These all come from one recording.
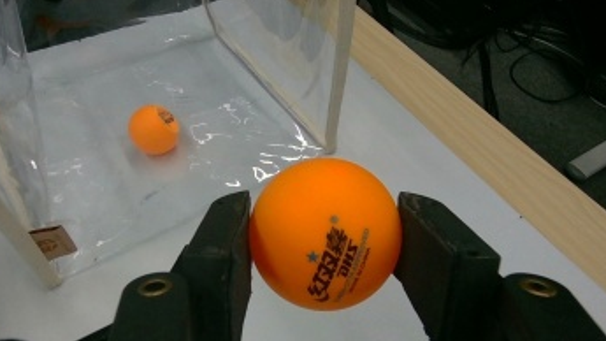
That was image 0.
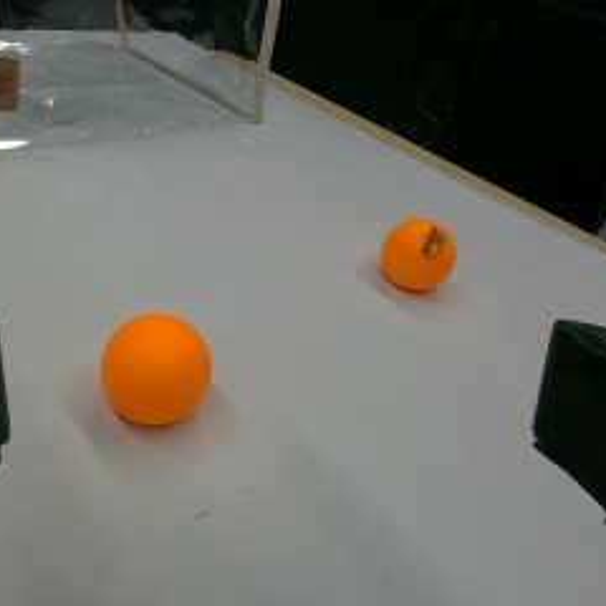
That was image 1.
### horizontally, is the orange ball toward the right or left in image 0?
left

